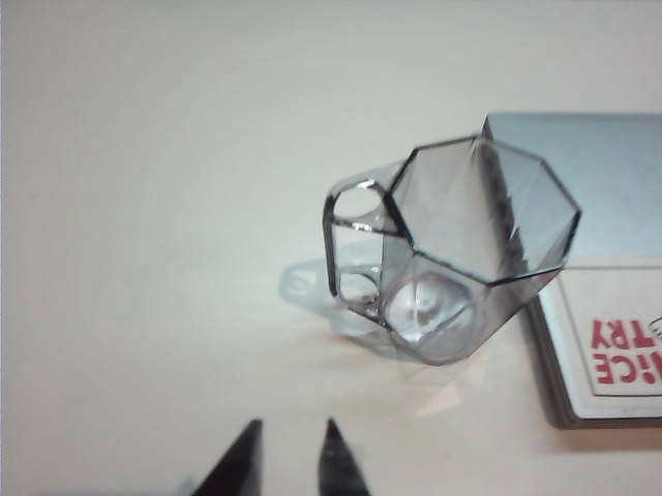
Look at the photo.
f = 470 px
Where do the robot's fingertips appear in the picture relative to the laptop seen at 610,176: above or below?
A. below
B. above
A
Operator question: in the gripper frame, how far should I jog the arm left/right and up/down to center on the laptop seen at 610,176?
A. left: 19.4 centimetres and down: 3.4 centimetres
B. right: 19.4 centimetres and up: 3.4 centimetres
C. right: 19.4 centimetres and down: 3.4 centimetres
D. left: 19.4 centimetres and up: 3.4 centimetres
C
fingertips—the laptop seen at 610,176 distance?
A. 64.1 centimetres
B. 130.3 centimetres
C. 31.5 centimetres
C
